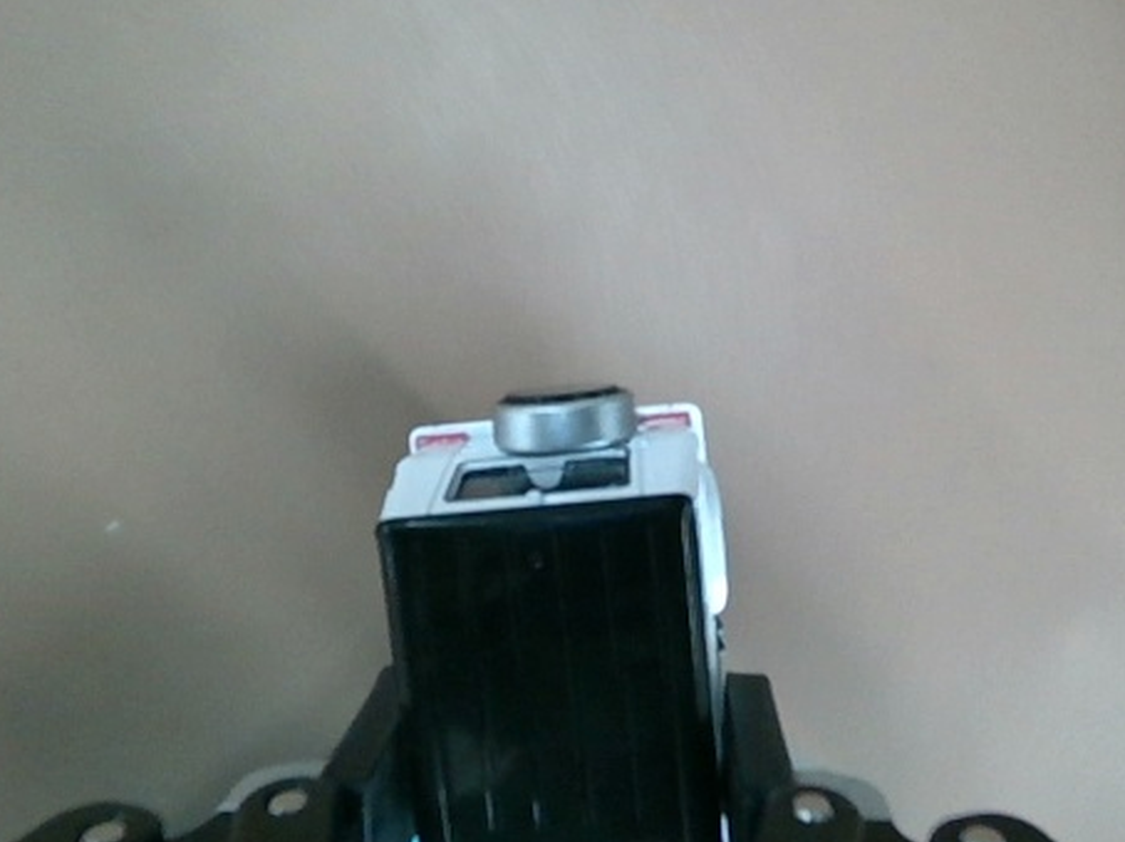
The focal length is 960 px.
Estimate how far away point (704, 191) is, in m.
0.339
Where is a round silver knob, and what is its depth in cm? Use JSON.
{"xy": [581, 417], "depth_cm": 14.4}
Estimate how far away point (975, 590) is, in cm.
36.4
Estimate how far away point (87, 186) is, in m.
0.323
